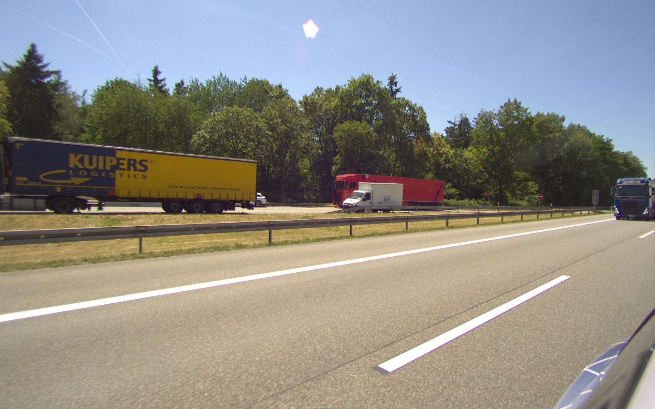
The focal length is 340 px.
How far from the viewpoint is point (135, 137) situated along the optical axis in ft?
126

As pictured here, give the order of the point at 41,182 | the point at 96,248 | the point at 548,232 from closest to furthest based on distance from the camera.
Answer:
the point at 96,248
the point at 548,232
the point at 41,182

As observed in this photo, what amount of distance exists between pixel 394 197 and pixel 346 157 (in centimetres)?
1404

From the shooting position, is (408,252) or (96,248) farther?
(96,248)

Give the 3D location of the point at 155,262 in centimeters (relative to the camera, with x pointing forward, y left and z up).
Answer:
(772, 382, -136)

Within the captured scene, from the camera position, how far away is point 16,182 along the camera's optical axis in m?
17.6

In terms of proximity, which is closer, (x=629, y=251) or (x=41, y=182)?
(x=629, y=251)

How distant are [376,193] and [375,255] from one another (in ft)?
76.2

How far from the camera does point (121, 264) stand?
744 cm

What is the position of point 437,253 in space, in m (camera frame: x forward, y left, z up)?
(9.33, -3.15, -1.41)

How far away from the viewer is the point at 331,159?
54354 millimetres

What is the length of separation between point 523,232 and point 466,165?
59764mm

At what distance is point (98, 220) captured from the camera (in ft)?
55.8

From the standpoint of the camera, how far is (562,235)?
569 inches

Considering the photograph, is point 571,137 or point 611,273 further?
point 571,137

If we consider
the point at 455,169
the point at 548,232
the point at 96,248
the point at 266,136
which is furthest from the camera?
the point at 455,169

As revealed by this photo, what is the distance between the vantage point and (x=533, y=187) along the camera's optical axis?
74620 millimetres

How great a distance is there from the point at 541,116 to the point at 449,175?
29.6m

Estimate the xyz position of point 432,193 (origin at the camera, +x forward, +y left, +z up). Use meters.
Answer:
(45.57, -14.74, 0.96)

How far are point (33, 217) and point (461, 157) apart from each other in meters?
71.9

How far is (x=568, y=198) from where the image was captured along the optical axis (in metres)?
76.1

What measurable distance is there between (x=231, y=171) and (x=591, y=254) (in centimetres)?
2046

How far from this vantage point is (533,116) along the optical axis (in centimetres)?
6849
